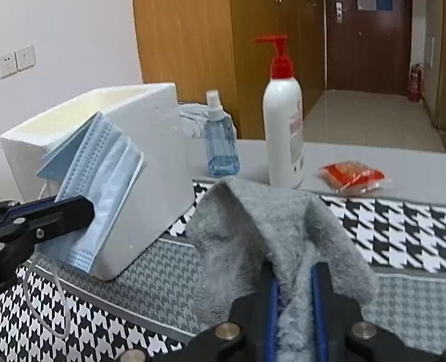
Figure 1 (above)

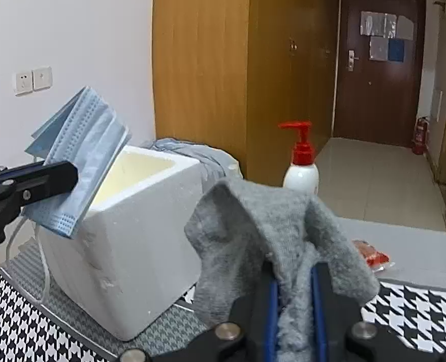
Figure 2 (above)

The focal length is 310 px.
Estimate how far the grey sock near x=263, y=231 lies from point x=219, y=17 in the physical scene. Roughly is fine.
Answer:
approximately 5 ft
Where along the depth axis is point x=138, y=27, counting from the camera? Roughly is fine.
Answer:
approximately 5 ft
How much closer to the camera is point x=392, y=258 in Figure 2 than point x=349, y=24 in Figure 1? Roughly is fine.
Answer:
9 ft
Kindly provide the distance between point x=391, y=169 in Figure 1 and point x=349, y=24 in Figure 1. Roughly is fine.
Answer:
approximately 11 ft
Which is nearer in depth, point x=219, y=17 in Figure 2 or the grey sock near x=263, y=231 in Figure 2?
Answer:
the grey sock near x=263, y=231 in Figure 2
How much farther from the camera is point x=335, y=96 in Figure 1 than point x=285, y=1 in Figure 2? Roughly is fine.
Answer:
6 ft
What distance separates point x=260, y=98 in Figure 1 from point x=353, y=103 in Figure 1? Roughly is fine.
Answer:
approximately 6 ft
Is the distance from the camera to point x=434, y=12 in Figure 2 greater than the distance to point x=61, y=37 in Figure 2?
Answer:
yes
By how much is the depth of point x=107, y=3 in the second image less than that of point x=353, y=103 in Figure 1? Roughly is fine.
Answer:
6 ft
